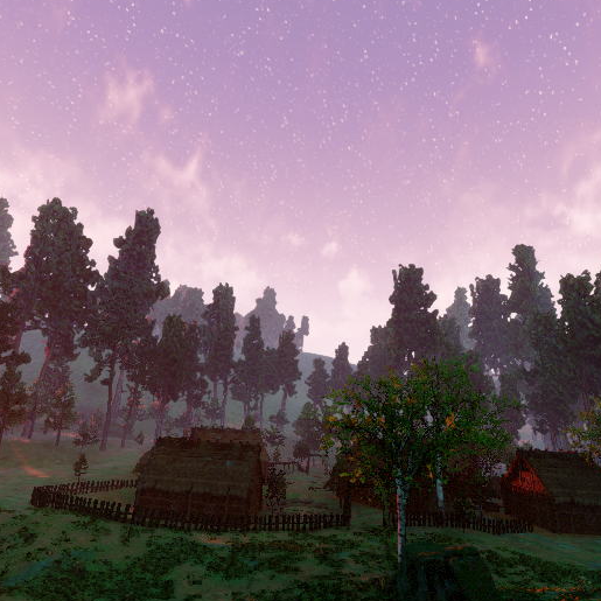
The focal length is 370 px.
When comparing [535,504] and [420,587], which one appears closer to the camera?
[420,587]

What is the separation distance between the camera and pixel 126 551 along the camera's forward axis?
22.5 meters

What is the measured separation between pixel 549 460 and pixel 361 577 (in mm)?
35733

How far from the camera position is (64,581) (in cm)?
1837

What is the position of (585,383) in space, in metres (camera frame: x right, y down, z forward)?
(59.42, 18.01, 82.07)

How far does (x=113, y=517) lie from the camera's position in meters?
26.8

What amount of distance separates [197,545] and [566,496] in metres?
38.7

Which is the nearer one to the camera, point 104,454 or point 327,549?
point 327,549

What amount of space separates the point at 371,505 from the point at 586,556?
68.8ft

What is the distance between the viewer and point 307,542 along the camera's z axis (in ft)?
89.8

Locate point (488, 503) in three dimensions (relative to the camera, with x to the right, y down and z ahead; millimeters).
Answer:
(21989, 24300, 44562)

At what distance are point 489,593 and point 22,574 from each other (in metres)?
22.8

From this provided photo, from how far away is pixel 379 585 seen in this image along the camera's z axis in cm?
1807

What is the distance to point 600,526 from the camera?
1584 inches

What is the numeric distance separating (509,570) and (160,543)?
23145 millimetres

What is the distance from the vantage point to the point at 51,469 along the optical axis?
53.9 metres

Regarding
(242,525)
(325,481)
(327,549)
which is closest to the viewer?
(327,549)

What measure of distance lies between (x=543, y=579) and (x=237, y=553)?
1862cm

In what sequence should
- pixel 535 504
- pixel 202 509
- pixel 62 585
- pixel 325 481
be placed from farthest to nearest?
pixel 325 481, pixel 535 504, pixel 202 509, pixel 62 585

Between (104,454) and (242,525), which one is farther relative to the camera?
(104,454)

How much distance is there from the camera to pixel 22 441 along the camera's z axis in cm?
6327

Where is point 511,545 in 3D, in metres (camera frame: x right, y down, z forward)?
(18.80, 22.23, 33.79)

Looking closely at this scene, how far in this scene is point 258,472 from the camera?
44703mm
